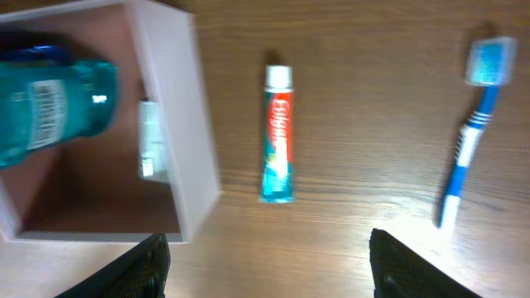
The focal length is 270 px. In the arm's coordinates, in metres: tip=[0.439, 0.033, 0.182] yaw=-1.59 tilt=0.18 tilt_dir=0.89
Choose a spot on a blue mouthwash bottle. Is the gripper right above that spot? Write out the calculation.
Blue mouthwash bottle: at (58, 93)
Spot straight below the gripper: (290, 128)
Gap right in the picture ≈ -0.186 m
Gap up in the picture ≈ 0.037 m
Picture right, in the arm's axes = (cos(yaw), sin(yaw)) = (cos(-1.59), sin(-1.59)) = (-0.019, -1.000)
Picture up, in the arm's axes = (-sin(yaw), cos(yaw)) = (1.000, -0.019)
Move = gap right · picture right + gap up · picture up = -0.186 · (-0.019, -1.000) + 0.037 · (1.000, -0.019) = (0.041, 0.185) m
Goal = tip + move = (0.439, 0.033) + (0.041, 0.185) = (0.480, 0.218) m
Distance to move = √(0.041² + 0.185²) = 0.189 m
Lined up (within 0.02 m)? 0.189 ≥ 0.02, so no
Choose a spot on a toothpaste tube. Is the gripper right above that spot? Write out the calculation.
Toothpaste tube: at (277, 185)
Spot straight below the gripper: (290, 128)
Gap right in the picture ≈ -0.013 m
Gap up in the picture ≈ -0.063 m
Picture right, in the arm's axes = (cos(yaw), sin(yaw)) = (cos(-1.59), sin(-1.59)) = (-0.019, -1.000)
Picture up, in the arm's axes = (-sin(yaw), cos(yaw)) = (1.000, -0.019)
Move = gap right · picture right + gap up · picture up = -0.013 · (-0.019, -1.000) + (-0.063) · (1.000, -0.019) = (-0.063, 0.014) m
Goal = tip + move = (0.439, 0.033) + (-0.063, 0.014) = (0.376, 0.047) m
Distance to move = √((-0.063)² + 0.014²) = 0.065 m
Lined up (within 0.02 m)? 0.065 ≥ 0.02, so no
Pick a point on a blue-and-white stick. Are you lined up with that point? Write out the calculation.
Blue-and-white stick: at (492, 57)
Spot straight below the gripper: (290, 128)
Gap right in the picture ≈ 0.160 m
Gap up in the picture ≈ 0.066 m
Picture right, in the arm's axes = (cos(yaw), sin(yaw)) = (cos(-1.59), sin(-1.59)) = (-0.019, -1.000)
Picture up, in the arm's axes = (-sin(yaw), cos(yaw)) = (1.000, -0.019)
Move = gap right · picture right + gap up · picture up = 0.160 · (-0.019, -1.000) + 0.066 · (1.000, -0.019) = (0.063, -0.161) m
Goal = tip + move = (0.439, 0.033) + (0.063, -0.161) = (0.502, -0.128) m
Distance to move = √(0.063² + (-0.161)²) = 0.173 m
Lined up (within 0.02 m)? 0.173 ≥ 0.02, so no
